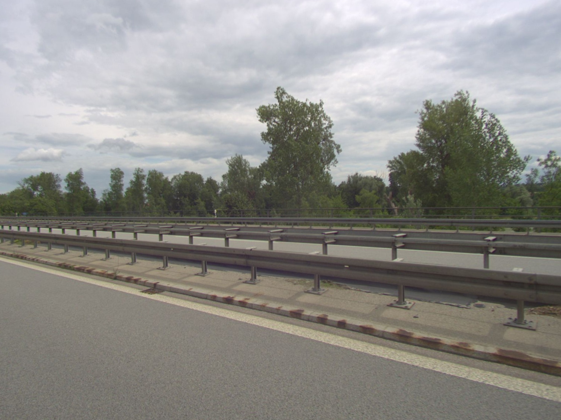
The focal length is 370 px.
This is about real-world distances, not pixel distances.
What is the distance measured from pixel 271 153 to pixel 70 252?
4928cm

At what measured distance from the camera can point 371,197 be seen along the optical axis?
7851 centimetres

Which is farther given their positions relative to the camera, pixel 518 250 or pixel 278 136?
pixel 278 136

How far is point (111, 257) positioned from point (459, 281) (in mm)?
8849

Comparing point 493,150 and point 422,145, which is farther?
point 422,145

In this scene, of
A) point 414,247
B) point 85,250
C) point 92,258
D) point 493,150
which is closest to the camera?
point 414,247

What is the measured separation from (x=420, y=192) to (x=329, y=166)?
15338 mm

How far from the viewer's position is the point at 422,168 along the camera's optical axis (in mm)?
61523

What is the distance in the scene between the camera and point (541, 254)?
18.6ft

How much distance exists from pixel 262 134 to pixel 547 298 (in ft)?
191

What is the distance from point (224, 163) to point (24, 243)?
1708 inches

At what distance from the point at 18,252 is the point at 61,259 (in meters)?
3.45

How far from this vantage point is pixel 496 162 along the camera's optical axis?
170ft

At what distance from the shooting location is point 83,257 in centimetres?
1043

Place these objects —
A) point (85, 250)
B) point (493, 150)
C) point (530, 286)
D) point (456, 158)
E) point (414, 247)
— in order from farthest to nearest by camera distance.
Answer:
point (456, 158) > point (493, 150) > point (85, 250) > point (414, 247) > point (530, 286)

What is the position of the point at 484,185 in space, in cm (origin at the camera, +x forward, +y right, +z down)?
(4512, 2330, -277)

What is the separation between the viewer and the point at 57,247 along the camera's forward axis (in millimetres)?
13110

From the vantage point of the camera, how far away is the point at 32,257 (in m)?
11.2

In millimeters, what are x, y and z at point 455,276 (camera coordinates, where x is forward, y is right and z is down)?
(4560, 2027, 755)

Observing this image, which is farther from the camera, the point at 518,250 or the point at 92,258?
the point at 92,258

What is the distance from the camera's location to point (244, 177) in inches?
2231

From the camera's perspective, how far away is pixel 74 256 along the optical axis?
10.8m

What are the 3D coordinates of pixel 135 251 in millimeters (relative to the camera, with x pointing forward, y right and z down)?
(8318, -3354, 930)
